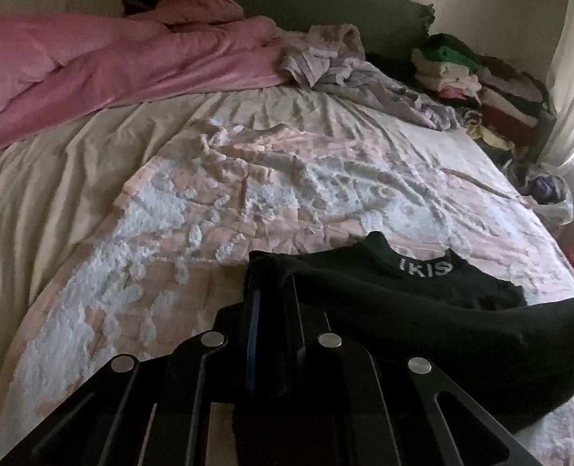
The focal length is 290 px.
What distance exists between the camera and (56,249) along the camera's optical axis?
0.765 ft

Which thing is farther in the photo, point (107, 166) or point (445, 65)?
point (445, 65)

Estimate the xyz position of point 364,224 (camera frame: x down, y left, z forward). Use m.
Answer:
(-0.010, -0.098, 0.355)

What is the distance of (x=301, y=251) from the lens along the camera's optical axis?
30.3cm

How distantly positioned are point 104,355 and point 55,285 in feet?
0.288

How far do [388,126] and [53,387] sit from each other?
0.876 meters

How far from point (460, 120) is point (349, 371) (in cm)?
116.6

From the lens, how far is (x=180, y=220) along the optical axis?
1.025 ft

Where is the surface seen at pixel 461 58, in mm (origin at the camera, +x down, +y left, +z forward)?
(-1030, -1089, 1280)

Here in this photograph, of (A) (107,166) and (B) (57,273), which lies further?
(A) (107,166)

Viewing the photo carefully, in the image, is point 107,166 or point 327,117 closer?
point 107,166

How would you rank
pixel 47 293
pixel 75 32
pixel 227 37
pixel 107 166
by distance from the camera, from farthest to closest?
pixel 227 37, pixel 75 32, pixel 107 166, pixel 47 293

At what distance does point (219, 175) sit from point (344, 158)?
23.5 cm

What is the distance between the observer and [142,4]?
47.25 inches

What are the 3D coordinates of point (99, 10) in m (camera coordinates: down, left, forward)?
(-1.669, 1.401, 1.336)

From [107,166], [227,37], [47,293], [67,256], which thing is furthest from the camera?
[227,37]

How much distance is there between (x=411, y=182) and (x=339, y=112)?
35.3 centimetres

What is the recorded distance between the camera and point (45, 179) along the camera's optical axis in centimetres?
31.2

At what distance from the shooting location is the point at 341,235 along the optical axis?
0.330m

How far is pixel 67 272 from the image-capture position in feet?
0.713

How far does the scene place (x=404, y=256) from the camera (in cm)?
33.5

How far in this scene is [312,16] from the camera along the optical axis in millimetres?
1410

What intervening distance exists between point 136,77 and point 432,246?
0.710 m
